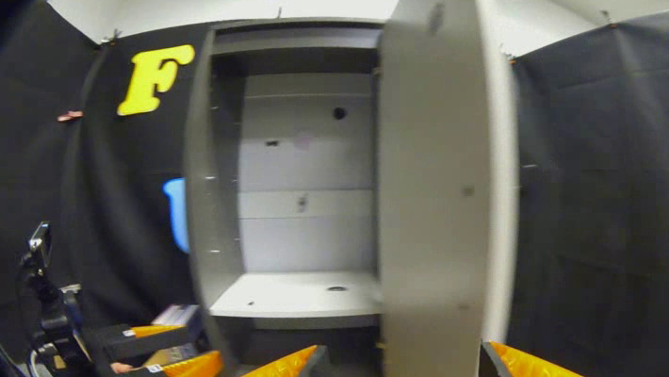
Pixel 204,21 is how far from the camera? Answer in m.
Around 1.015 m.
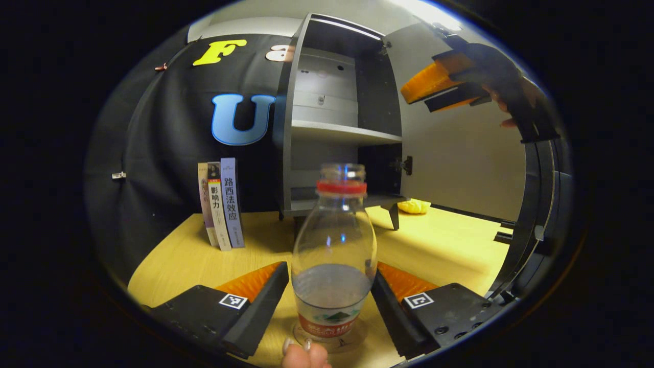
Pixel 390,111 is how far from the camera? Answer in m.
Around 0.491 m.
